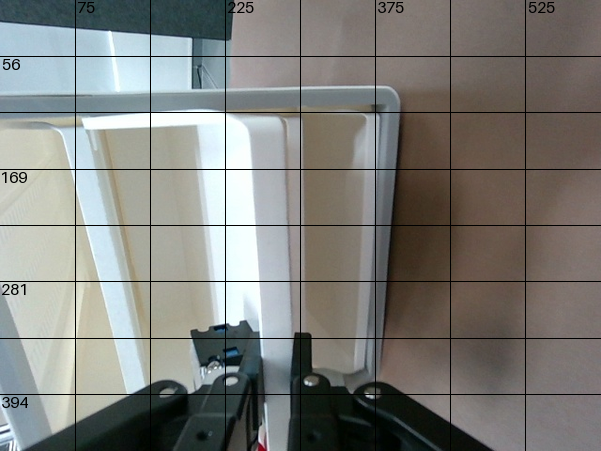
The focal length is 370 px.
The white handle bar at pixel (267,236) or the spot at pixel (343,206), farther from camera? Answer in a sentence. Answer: For the white handle bar at pixel (267,236) versus the spot at pixel (343,206), the deeper object is the spot at pixel (343,206).
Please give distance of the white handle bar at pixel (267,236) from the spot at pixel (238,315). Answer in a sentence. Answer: The distance from the white handle bar at pixel (267,236) to the spot at pixel (238,315) is 0.102 metres.
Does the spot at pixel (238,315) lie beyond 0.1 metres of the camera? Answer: yes
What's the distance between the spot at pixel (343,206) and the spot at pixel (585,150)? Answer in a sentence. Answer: The distance separating the spot at pixel (343,206) and the spot at pixel (585,150) is roughly 0.196 metres.
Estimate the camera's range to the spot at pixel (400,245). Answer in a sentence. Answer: By my estimate, the spot at pixel (400,245) is 0.316 metres from the camera.
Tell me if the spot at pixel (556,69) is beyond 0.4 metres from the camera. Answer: no
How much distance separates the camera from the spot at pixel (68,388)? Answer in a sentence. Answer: The distance between the camera and the spot at pixel (68,388) comes out to 0.325 metres.
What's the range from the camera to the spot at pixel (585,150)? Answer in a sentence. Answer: Looking through the camera, the spot at pixel (585,150) is about 0.180 metres away.
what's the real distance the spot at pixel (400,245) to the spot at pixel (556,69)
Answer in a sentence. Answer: A straight line from the spot at pixel (400,245) to the spot at pixel (556,69) would be 0.168 metres long.
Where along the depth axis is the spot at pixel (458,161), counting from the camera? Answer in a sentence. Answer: The range from the camera to the spot at pixel (458,161) is 0.249 metres.
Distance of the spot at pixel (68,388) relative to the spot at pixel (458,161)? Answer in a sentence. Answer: From the spot at pixel (458,161) to the spot at pixel (68,388) it is 0.379 metres.
